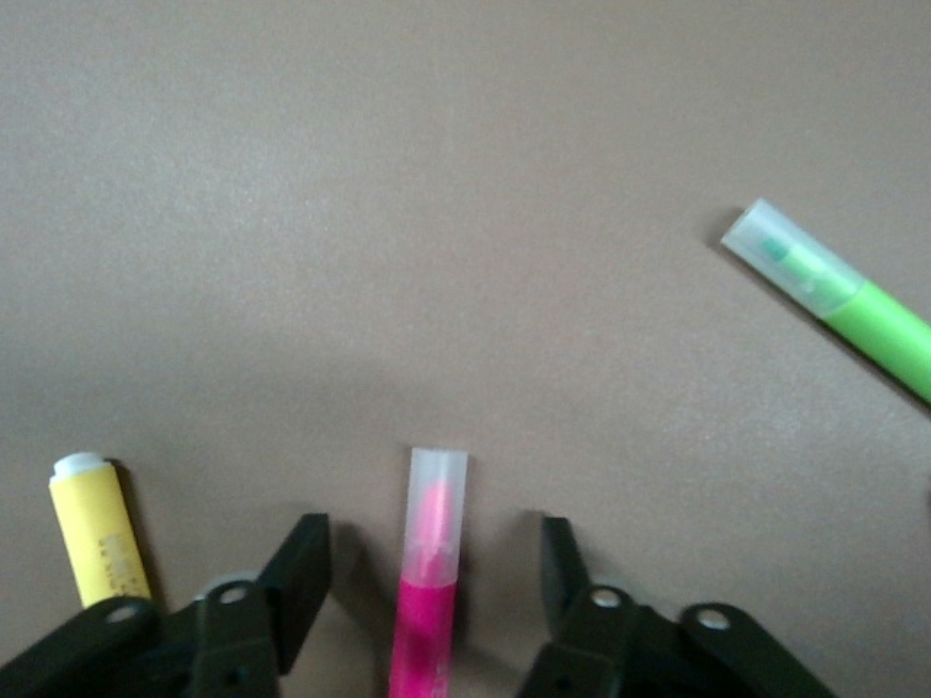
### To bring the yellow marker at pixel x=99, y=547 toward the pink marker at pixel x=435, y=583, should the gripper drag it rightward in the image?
yes

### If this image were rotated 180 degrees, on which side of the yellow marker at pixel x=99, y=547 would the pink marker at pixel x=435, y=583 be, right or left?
left

